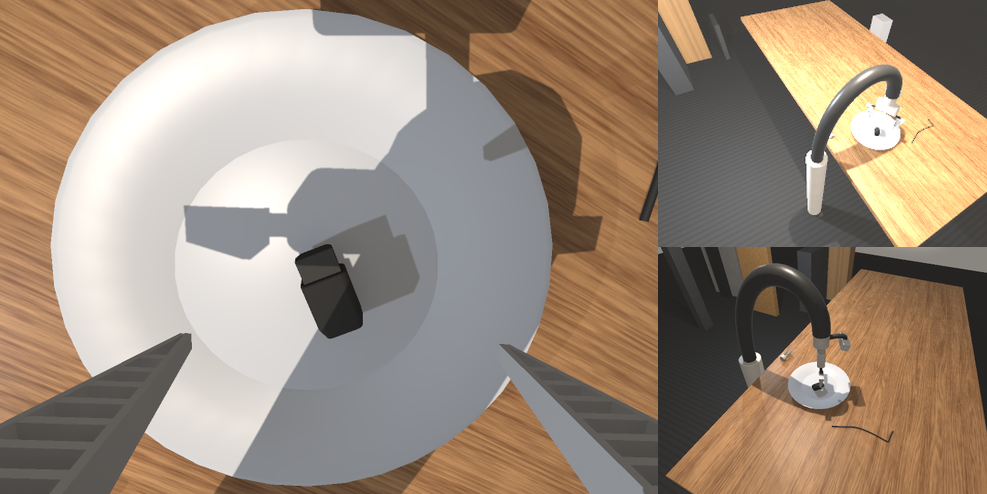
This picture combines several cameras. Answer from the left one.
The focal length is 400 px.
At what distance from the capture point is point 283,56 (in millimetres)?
164

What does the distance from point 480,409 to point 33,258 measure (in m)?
0.24

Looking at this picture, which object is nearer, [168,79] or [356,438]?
[168,79]

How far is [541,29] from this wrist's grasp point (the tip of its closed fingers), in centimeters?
16.5

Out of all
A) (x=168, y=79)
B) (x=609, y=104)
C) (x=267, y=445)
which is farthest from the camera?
(x=267, y=445)

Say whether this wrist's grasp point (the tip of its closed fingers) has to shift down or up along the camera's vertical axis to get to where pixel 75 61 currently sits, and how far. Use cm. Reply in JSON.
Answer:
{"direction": "up", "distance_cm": 11.5}

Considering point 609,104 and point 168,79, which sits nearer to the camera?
point 168,79

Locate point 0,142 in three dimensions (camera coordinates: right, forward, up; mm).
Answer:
(-151, 184, 48)

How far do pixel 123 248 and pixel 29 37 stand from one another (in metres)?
0.10

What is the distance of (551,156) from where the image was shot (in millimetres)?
194

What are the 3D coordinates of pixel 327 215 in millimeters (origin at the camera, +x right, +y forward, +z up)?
(-1, 194, 15)

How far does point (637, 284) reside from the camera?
214mm

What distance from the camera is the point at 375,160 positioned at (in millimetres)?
188

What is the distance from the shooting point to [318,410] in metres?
0.22

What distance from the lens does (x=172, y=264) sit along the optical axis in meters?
0.20

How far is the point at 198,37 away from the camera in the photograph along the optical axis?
0.16m

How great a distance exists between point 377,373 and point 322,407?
0.116 ft

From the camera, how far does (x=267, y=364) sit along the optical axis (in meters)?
0.21

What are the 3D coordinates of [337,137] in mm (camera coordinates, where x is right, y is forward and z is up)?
(4, 184, 50)

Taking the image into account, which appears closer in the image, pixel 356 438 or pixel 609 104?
pixel 609 104

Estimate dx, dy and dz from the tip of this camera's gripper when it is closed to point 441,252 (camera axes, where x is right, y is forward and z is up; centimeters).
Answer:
(5.0, 6.5, 3.1)

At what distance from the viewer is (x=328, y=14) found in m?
0.16

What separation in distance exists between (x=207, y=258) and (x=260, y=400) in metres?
0.08

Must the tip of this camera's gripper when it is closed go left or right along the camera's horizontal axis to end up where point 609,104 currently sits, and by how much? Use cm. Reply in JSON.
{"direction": "right", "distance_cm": 12.7}

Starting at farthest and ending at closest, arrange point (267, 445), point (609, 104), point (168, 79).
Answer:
point (267, 445)
point (609, 104)
point (168, 79)

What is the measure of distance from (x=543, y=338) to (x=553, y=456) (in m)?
0.08

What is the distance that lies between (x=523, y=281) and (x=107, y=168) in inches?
7.77
